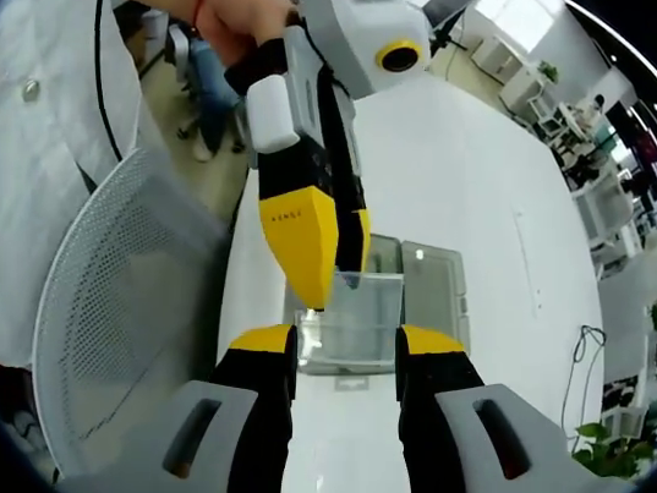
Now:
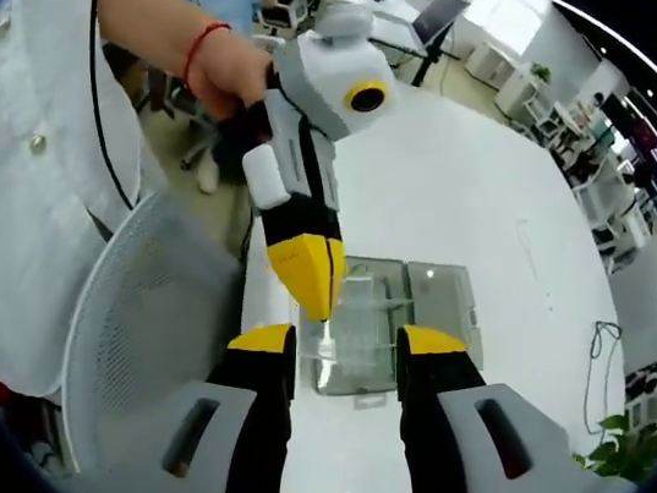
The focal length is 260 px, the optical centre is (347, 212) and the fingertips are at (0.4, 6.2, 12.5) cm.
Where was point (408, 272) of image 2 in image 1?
[401, 251]
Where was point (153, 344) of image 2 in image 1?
[131, 307]
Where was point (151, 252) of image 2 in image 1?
[134, 208]
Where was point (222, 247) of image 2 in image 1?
[210, 212]
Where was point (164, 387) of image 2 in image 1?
[140, 354]
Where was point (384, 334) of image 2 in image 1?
[372, 314]
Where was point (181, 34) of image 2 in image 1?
out of view
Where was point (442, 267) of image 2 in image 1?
[436, 250]
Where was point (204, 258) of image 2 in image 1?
[191, 219]
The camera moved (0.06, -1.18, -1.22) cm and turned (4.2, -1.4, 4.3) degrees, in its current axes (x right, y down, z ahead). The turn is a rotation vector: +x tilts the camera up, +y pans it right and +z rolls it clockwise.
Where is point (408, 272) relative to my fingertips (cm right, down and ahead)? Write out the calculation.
Match in image 1: (401, 251)
Lens distortion: small
Without the rotation = (401, 251) rotated by (-4.2, 1.4, -4.3) degrees = (412, 266)
Shift in y = 266 - 272 = -6 px, too small to triangulate
Estimated depth ~ 31.4 cm
Right of the camera ~ 7.6 cm
Down from the camera ~ 7.5 cm
From the fingertips = (right, down, depth) - fingertips = (7.6, 7.5, 31.4) - (0.4, 6.2, 12.5) = (7.2, 1.3, 18.9) cm
Between the fingers? no
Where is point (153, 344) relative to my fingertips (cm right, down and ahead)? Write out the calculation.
Match in image 1: (131, 307)
Lens distortion: too large to triangulate
Estimated depth ~ 15.8 cm
Right of the camera ~ -17.0 cm
Down from the camera ~ 11.6 cm
From the fingertips = (right, down, depth) - fingertips = (-17.0, 11.6, 15.8) - (0.4, 6.2, 12.5) = (-17.4, 5.4, 3.3) cm
Between the fingers? no
